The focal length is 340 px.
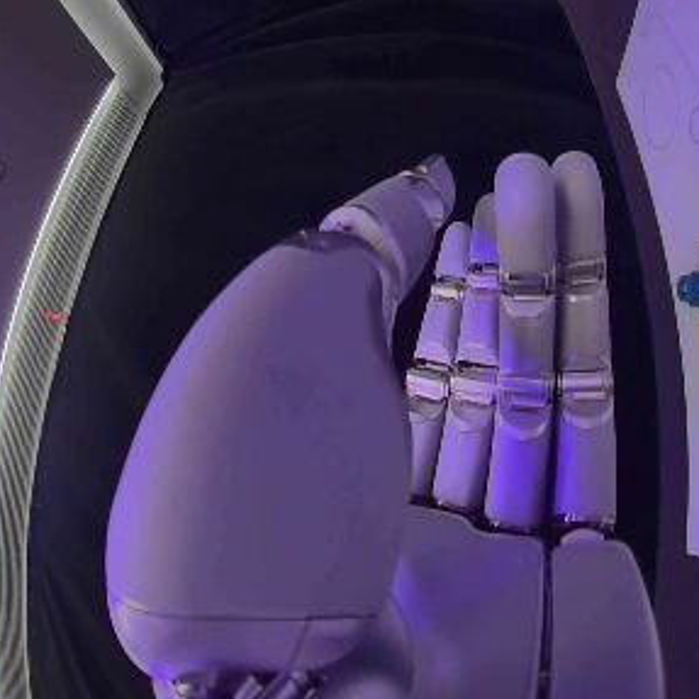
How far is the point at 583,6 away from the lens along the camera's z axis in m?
0.303

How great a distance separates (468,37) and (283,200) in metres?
0.575

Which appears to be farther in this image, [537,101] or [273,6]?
[273,6]

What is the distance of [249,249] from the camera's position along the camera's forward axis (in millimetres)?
729

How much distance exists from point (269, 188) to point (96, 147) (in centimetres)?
97.1

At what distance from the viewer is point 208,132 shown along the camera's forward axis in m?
0.924

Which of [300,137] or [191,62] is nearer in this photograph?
[300,137]

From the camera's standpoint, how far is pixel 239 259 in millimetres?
735

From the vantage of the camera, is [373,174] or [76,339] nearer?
[373,174]

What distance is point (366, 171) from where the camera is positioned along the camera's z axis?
662 millimetres

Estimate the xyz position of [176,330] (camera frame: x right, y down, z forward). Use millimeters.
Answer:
(-431, -32, 765)

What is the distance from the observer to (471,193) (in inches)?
22.33

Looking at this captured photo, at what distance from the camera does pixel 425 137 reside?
24.76 inches

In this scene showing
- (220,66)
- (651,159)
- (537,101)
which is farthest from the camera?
(220,66)

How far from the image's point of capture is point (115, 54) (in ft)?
3.466

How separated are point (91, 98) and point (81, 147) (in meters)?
0.198

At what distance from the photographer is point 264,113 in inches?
33.04

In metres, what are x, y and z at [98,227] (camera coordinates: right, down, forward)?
(-1.010, -0.363, 1.073)

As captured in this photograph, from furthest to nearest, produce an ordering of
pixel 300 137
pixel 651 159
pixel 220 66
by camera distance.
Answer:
pixel 220 66 → pixel 300 137 → pixel 651 159

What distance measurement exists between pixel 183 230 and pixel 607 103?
971mm

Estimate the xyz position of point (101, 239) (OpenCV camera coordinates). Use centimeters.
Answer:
(-96.6, -31.4, 104.8)

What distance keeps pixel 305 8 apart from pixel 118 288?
992 mm

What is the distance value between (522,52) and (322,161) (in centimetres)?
53.2
